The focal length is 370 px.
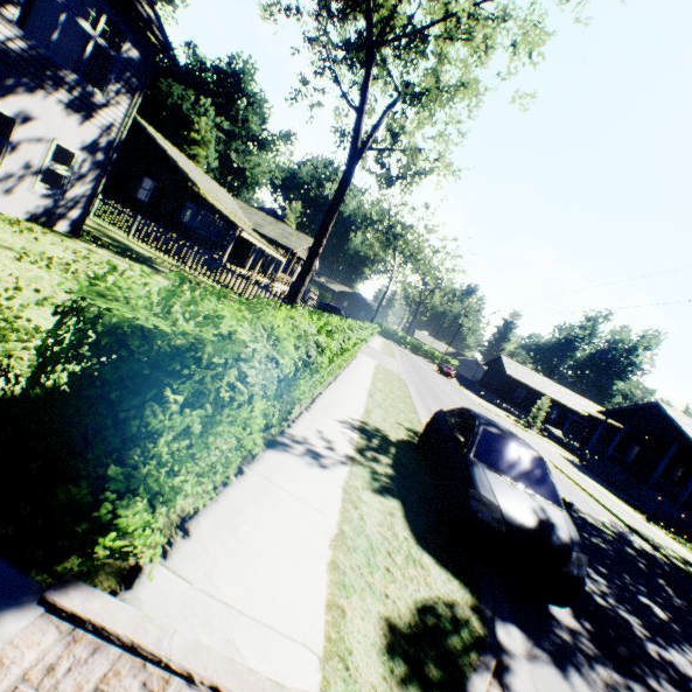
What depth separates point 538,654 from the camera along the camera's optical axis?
13.1 ft

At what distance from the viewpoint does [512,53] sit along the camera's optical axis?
13526 millimetres

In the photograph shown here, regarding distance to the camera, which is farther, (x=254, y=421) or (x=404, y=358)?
(x=404, y=358)

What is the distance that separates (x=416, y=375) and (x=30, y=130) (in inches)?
1037

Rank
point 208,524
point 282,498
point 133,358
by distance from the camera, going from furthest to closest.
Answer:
point 282,498
point 208,524
point 133,358

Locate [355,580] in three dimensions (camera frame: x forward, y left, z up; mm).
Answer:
(3448, -84, -2157)

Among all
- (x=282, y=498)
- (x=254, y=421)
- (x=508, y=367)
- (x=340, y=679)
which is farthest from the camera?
(x=508, y=367)

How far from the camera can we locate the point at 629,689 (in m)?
4.28

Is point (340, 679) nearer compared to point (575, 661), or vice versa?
point (340, 679)

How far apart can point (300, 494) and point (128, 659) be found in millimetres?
2418

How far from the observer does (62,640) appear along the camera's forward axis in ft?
6.42

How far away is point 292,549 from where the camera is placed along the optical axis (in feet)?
11.2

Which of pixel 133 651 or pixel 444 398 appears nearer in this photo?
pixel 133 651

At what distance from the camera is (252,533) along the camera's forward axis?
10.9ft

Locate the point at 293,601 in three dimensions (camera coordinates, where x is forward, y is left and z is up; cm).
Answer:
(286, 40, -196)

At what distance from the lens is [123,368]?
1.90m

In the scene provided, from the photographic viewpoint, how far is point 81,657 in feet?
6.32

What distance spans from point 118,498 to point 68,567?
797 mm

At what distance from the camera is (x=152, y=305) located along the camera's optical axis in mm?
1966

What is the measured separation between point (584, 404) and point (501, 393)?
12070 millimetres

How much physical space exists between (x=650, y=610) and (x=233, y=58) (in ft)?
248

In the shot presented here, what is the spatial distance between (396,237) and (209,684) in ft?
203

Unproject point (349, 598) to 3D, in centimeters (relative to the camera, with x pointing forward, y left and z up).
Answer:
(320, -3, -215)
